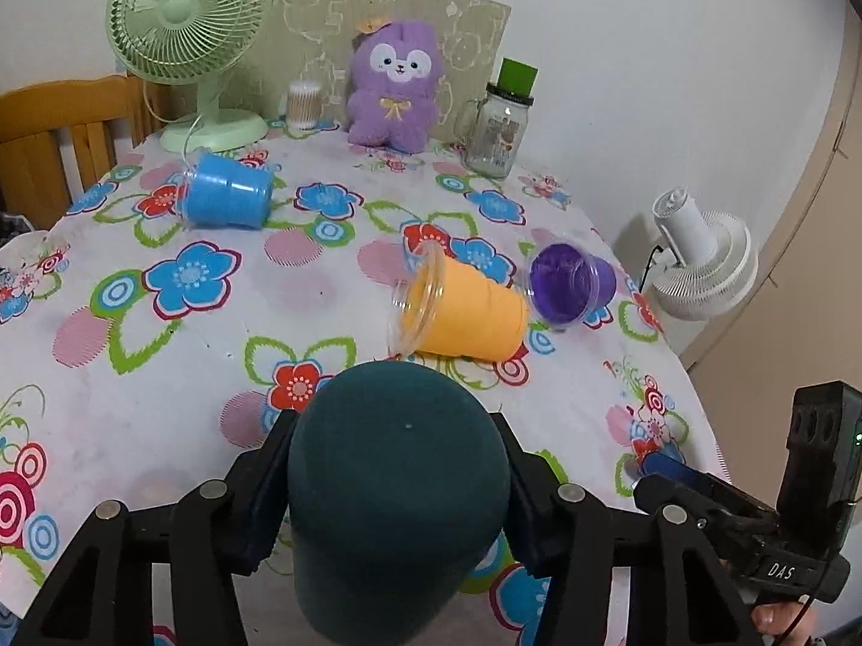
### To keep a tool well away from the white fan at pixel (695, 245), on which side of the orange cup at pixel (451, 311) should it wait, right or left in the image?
Left

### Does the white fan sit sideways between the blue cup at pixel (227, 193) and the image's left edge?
No

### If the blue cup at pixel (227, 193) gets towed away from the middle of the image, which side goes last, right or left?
Right

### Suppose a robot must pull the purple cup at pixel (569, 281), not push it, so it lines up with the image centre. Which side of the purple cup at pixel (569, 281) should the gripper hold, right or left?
Left

